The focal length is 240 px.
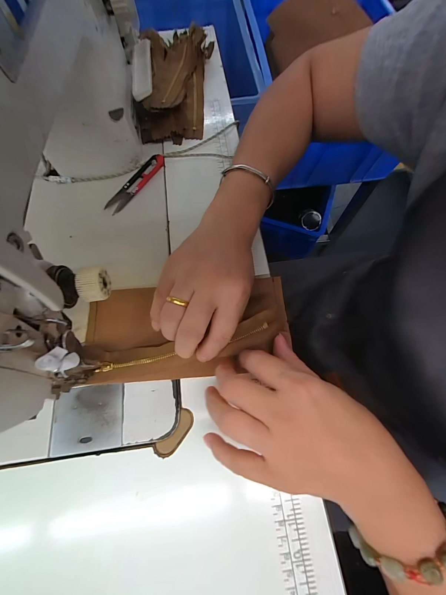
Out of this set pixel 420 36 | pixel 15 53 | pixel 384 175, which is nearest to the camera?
pixel 15 53

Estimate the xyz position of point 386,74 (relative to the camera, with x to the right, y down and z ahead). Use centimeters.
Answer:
(14.1, -19.3, 21.2)

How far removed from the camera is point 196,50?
1.299ft

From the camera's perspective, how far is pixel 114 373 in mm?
240

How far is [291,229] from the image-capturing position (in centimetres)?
83.6

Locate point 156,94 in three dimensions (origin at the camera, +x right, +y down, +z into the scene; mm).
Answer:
(-96, -292, 352)

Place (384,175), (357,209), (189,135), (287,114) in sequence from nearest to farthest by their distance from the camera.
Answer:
(287,114), (189,135), (384,175), (357,209)

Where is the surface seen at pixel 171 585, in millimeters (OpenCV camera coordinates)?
(-81, 450, 383)

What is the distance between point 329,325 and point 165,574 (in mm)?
478

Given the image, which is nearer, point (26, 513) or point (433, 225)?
point (433, 225)

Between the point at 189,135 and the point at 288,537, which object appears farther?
the point at 189,135

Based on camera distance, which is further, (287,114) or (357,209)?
(357,209)

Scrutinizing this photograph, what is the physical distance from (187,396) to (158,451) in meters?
0.052

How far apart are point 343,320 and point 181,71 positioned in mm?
461

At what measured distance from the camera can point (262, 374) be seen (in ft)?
0.616

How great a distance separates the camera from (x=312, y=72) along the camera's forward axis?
0.827ft

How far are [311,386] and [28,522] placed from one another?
528mm

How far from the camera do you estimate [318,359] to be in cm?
35.5

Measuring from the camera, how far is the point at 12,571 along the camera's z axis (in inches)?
13.52

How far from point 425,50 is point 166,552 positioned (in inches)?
28.10

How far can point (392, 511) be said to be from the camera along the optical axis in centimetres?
15.7

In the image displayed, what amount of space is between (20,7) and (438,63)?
0.279m

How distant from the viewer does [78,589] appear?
0.351 m
